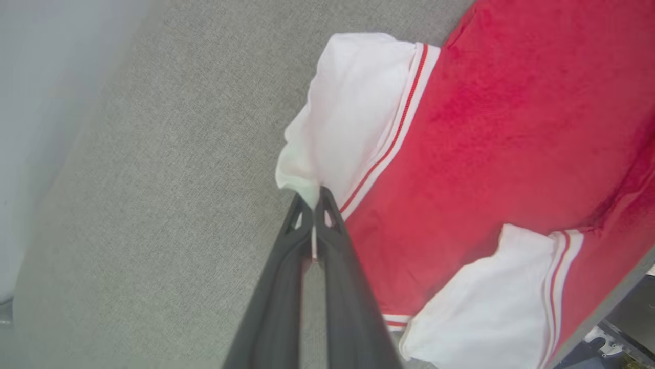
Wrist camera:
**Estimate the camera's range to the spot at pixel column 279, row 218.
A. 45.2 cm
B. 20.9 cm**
B

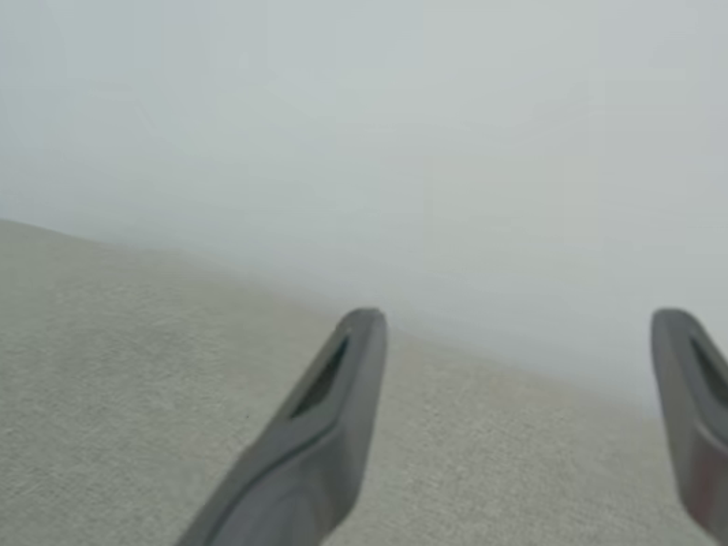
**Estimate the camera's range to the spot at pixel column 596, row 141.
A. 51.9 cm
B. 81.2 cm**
A

